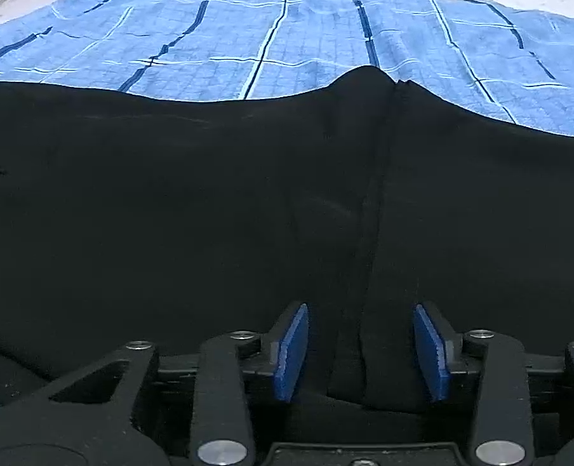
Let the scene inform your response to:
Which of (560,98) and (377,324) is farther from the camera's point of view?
(560,98)

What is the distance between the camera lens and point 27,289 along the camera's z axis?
16.5 centimetres

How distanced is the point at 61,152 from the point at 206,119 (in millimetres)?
90

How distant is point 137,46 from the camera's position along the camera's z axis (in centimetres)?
45.7

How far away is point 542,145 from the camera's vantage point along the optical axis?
249 millimetres

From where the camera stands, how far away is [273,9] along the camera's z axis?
554 millimetres

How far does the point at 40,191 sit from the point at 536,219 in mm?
239

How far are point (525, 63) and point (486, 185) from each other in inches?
12.42

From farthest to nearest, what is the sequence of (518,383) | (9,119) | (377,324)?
(9,119) > (377,324) > (518,383)

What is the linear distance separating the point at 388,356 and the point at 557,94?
345mm

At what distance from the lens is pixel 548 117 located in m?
0.331

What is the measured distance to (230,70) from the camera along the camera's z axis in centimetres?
39.1

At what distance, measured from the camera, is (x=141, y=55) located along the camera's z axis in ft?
1.413

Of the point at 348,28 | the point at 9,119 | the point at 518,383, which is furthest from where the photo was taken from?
the point at 348,28

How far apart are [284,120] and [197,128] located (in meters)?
0.051

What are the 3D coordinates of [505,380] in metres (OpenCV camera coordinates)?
(0.039, 0.028, 0.077)

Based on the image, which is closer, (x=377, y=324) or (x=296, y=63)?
(x=377, y=324)

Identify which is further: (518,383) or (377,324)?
(377,324)

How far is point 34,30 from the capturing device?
0.519 meters

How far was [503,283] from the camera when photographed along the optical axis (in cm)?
16.8

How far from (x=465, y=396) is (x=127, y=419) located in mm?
70

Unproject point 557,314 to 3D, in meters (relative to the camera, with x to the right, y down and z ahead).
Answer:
(0.099, 0.032, 0.154)

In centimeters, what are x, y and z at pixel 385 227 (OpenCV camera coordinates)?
(4.1, -0.2, 19.3)
